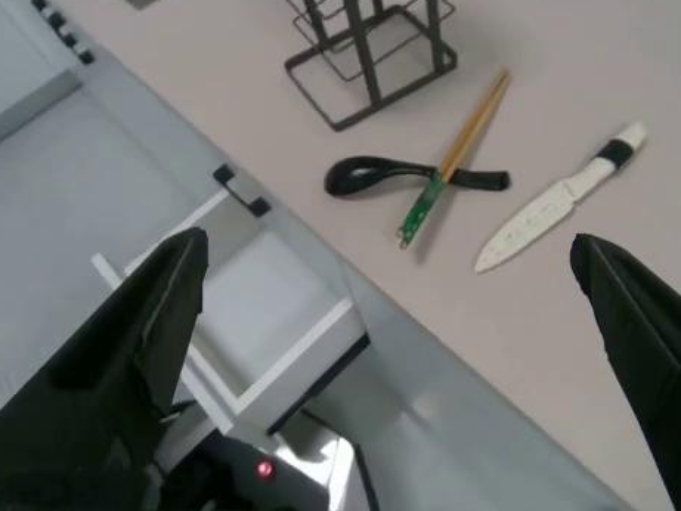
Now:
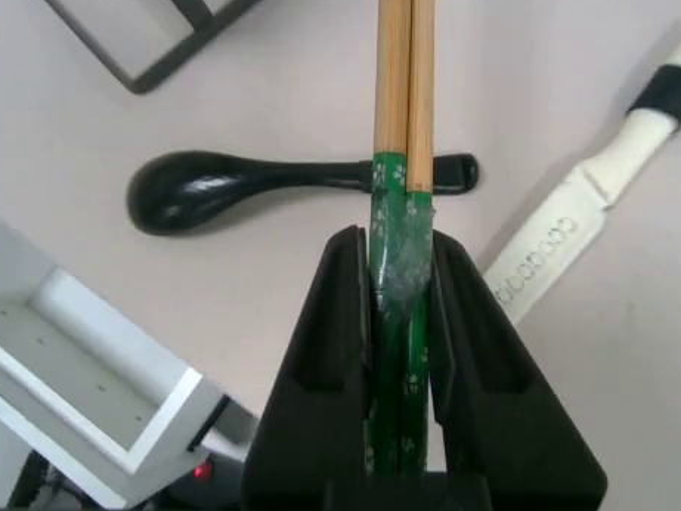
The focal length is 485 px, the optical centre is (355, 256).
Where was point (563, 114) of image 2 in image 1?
[561, 163]
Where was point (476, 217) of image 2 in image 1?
[505, 202]
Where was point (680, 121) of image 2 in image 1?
[618, 164]
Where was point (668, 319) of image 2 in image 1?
hidden
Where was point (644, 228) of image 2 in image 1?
[602, 223]
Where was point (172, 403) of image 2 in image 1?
[281, 365]
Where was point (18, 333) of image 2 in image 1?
hidden
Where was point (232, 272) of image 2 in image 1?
[371, 214]
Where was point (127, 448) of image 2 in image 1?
[241, 394]
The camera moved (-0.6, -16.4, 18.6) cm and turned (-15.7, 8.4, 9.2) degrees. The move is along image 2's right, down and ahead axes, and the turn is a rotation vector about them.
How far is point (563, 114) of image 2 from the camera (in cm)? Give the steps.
Same point in image 1: (561, 163)
Lens distortion: small
Corrected for the turn = (561, 163) rotated by (15.7, -8.4, -9.2) degrees = (469, -6)
Parallax in y = -6 - 114 = -120 px
Pixels from centre = -6 - 256 = -262 px
Depth = (focal length * move down - pixels from centre * move ahead) / parallax = (485 * (-16.4) - (-262) * 18.6) / (-120) = (-7954 - (-4873.2)) / (-120) = -3080.8 / (-120) = 25.7 cm
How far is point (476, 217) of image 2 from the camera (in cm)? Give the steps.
Same point in image 1: (505, 202)
Lens distortion: small
Corrected for the turn = (505, 202) rotated by (15.7, -8.4, -9.2) degrees = (416, 45)
Parallax in y = 45 - 217 = -172 px
Pixels from centre = 45 - 256 = -211 px
Depth = (focal length * move down - pixels from centre * move ahead) / parallax = (485 * (-16.4) - (-211) * 18.6) / (-172) = (-7954 - (-3924.6)) / (-172) = -4029.4 / (-172) = 23.4 cm
